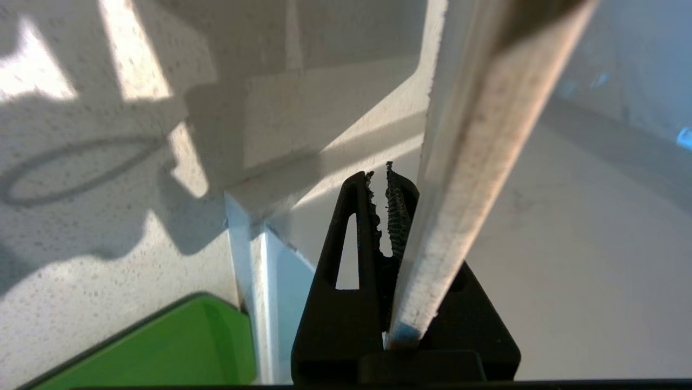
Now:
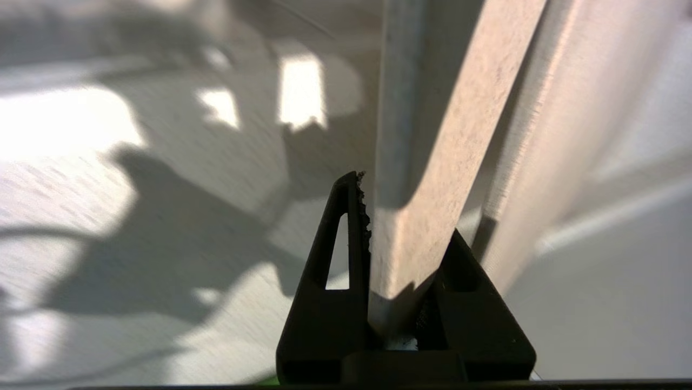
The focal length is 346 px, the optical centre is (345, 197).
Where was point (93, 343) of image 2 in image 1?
out of view
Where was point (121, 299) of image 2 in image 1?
out of view
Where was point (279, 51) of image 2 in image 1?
out of view
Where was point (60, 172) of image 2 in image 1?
out of view
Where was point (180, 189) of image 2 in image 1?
out of view
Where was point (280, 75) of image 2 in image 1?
out of view
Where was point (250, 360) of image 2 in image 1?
[36, 351]
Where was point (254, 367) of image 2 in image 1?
[46, 359]
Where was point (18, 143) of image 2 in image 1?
out of view
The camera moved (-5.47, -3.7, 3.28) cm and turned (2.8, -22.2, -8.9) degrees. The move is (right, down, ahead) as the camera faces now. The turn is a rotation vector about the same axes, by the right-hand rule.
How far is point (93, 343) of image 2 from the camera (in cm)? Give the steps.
In image 1: out of view, so can't triangulate
Depth ~ 22.5 cm
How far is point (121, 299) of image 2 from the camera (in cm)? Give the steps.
In image 1: out of view, so can't triangulate
Depth ~ 21.4 cm
